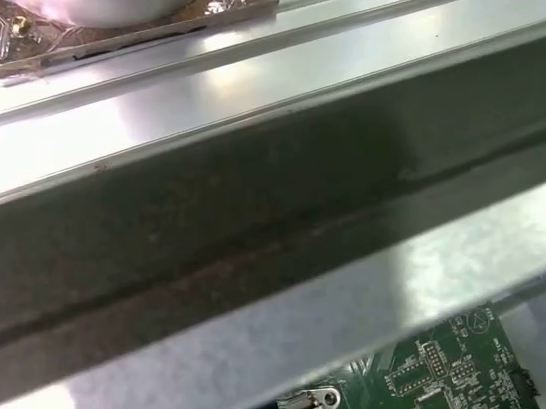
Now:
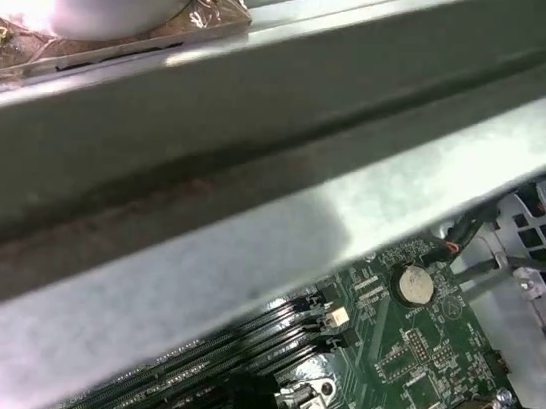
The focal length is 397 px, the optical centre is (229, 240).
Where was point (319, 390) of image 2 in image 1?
[322, 400]
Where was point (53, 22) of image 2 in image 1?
[70, 11]
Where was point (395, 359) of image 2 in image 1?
[408, 372]
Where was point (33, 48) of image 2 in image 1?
[51, 37]
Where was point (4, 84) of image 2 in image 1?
[23, 75]
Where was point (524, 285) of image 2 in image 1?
out of view
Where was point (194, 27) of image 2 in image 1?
[216, 9]
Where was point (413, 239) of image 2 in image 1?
hidden
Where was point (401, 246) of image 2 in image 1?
hidden
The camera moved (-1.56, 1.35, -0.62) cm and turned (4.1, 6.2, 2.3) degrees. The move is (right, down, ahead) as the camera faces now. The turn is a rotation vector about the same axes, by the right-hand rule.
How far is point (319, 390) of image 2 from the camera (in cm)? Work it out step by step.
Match in image 1: (322, 400)
Lens distortion: small
With the camera's turn undone = (322, 400) rotated by (-4.1, -6.2, -2.3) degrees = (287, 427)
Parallax in y = 427 - 390 = 37 px
Pixels from centre = 427 - 240 = 187 px
Depth = (focal length * move down - pixels from centre * move ahead) / parallax = (397 * 1.35 - 187 * (-0.62)) / 37 = (535.95 - (-115.94)) / 37 = 651.89 / 37 = 17.6 cm
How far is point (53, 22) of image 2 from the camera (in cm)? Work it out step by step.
Match in image 1: (70, 11)
Lens distortion: small
With the camera's turn undone = (70, 11) rotated by (-4.1, -6.2, -2.3) degrees = (16, 44)
Parallax in x = 16 - 53 = -37 px
Pixels from centre = 16 - 229 = -213 px
Depth = (focal length * move right - pixels from centre * move ahead) / parallax = (397 * (-1.56) - (-213) * (-0.62)) / (-37) = (-619.32 - 132.06) / (-37) = -751.38 / (-37) = 20.3 cm
